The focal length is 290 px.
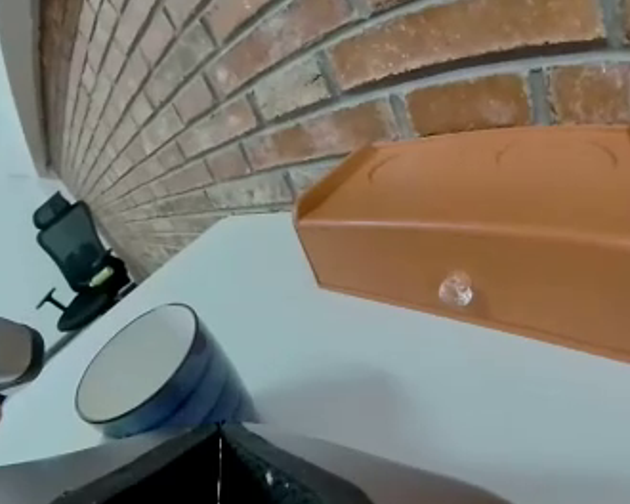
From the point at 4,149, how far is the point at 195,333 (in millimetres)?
2936

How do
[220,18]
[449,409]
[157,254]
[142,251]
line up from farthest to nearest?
[142,251]
[157,254]
[220,18]
[449,409]

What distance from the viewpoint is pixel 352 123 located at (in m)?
0.30

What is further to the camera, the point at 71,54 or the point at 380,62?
the point at 71,54

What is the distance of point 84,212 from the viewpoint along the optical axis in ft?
4.94

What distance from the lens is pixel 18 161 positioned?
5.068 ft

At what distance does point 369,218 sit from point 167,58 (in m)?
0.42

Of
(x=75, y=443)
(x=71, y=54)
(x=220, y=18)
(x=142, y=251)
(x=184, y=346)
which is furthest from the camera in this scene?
(x=142, y=251)

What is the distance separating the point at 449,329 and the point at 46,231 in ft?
7.37

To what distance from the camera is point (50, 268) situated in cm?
179.4

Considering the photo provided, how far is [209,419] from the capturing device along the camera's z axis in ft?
0.36

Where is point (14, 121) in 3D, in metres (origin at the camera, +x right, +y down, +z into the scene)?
(-1.313, -0.682, 0.815)

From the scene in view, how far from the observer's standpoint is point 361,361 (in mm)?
184

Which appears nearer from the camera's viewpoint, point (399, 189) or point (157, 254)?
point (399, 189)

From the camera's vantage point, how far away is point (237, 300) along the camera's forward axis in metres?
0.29

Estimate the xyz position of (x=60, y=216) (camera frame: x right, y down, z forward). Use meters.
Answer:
(-1.671, -0.292, 1.442)

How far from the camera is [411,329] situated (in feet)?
0.64

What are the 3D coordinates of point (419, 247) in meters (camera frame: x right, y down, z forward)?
(0.060, -0.003, 0.174)

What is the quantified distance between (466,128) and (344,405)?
0.24 m

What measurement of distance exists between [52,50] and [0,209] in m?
2.06

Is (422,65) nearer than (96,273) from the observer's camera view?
Yes

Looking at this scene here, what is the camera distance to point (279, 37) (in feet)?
0.90

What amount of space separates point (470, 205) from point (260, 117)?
0.951ft
